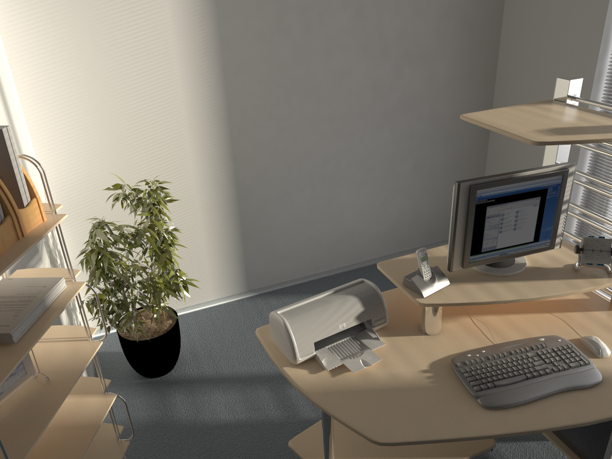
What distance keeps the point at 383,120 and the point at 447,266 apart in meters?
1.59

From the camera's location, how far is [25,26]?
8.37ft

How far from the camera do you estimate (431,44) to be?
3433mm

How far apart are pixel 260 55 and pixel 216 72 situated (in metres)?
0.28

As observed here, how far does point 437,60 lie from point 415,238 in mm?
1315

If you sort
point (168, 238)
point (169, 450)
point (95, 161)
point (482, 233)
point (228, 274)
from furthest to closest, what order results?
1. point (228, 274)
2. point (95, 161)
3. point (168, 238)
4. point (169, 450)
5. point (482, 233)

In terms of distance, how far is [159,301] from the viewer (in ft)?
8.96

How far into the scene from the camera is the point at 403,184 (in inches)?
150

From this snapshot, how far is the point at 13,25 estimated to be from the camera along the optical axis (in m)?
2.53

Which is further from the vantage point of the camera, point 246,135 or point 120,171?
point 246,135

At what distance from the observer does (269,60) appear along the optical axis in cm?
307

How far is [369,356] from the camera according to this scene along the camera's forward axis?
6.35 ft

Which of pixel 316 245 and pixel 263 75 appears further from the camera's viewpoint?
pixel 316 245

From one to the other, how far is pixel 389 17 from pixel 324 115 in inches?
27.8

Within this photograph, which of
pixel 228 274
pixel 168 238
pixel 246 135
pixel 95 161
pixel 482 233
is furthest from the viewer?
pixel 228 274

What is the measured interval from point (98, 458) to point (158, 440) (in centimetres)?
57

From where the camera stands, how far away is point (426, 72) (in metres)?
3.50

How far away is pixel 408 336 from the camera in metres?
2.05

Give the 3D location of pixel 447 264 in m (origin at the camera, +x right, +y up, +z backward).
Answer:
(0.56, -0.14, -2.08)

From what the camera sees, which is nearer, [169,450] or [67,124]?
[169,450]

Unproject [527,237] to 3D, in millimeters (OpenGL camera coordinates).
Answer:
(878, -32, -2101)

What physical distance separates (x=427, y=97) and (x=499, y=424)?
8.07 feet

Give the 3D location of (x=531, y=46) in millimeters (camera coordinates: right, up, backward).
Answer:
(1438, 1167, -3388)
